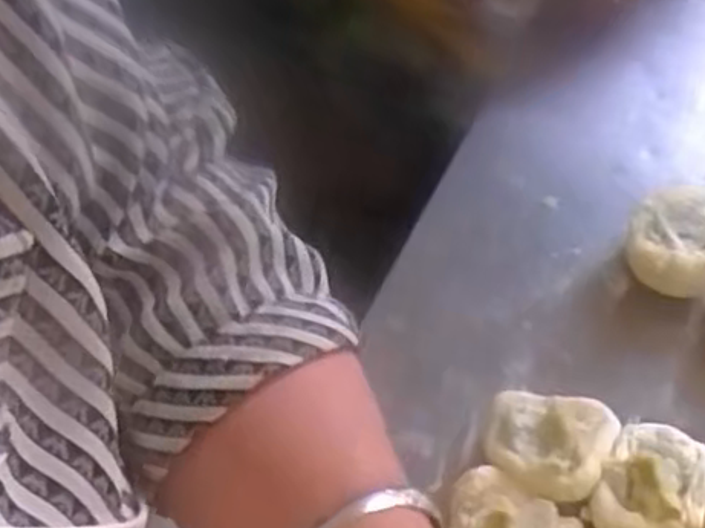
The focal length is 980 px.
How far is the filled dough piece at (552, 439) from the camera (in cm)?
38.7
